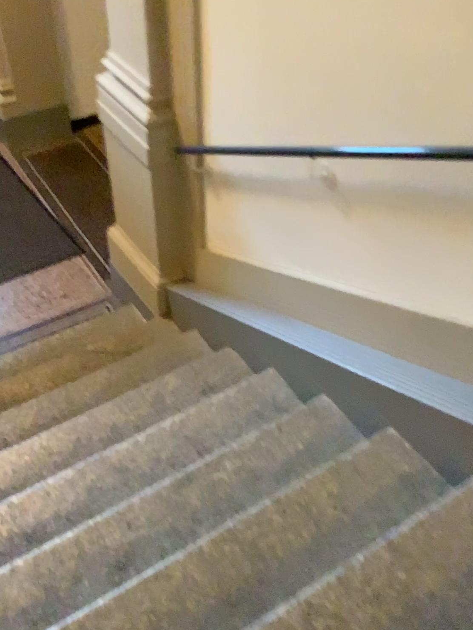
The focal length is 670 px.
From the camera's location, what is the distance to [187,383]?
2952 mm

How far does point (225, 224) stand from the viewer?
308 centimetres

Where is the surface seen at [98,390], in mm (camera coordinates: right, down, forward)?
(-645, 350, 3119)

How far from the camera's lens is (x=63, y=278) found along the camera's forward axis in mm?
4353

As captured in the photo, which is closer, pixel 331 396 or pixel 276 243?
pixel 331 396

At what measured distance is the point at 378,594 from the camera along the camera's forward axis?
165 cm

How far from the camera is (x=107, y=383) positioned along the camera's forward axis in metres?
3.17

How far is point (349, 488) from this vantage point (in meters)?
2.02

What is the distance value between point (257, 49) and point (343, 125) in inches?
19.2

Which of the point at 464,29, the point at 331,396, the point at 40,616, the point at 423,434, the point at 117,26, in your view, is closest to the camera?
the point at 464,29

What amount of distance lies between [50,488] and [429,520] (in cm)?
134

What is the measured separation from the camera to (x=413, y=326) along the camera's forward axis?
7.11 ft

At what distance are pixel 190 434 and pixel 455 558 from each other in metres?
1.14

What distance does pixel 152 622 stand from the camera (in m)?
1.74

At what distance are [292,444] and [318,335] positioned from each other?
436 mm

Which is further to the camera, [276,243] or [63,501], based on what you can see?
[276,243]

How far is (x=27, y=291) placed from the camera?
425 centimetres

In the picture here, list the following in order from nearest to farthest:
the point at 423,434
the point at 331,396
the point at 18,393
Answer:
the point at 423,434, the point at 331,396, the point at 18,393

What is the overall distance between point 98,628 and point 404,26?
5.82 ft

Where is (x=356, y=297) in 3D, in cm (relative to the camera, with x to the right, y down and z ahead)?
(42, -6, 237)

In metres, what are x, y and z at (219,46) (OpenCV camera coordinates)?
(-0.06, -1.01, 2.57)

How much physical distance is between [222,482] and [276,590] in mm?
556

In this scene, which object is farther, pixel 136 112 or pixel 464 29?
pixel 136 112
